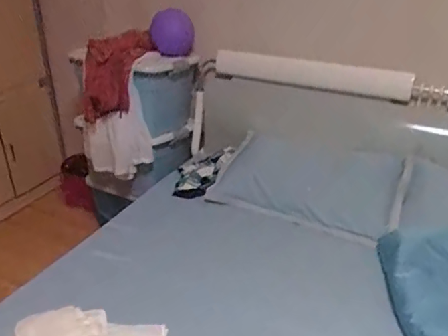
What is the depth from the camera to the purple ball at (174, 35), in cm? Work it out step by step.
Edge pixels: (172, 8), (172, 56)
Physical span parallel to the image plane ≈ 18.2 cm
Span in pixels = 56 - 8 = 48 px
Focal length ≈ 460 px
Depth = focal length · physical span / span in pixels = 460 · 18.2 / 48 = 174.4 cm
